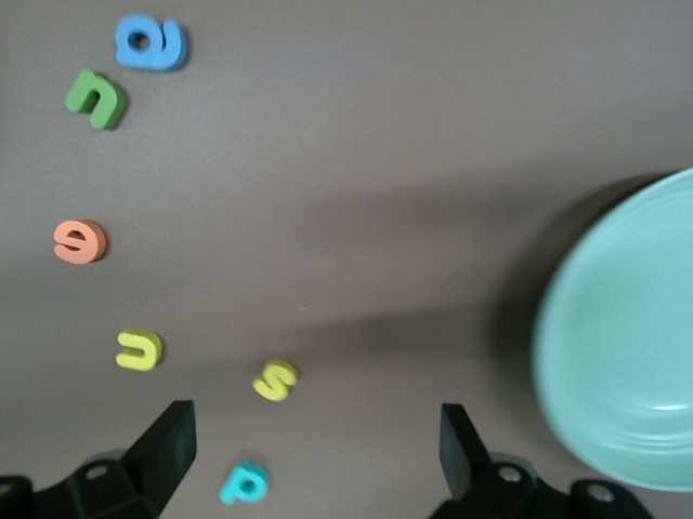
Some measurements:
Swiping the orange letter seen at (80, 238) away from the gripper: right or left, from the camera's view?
left
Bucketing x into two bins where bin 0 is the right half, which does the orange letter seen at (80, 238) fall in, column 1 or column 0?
column 1
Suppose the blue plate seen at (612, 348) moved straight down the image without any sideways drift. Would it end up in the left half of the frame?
no
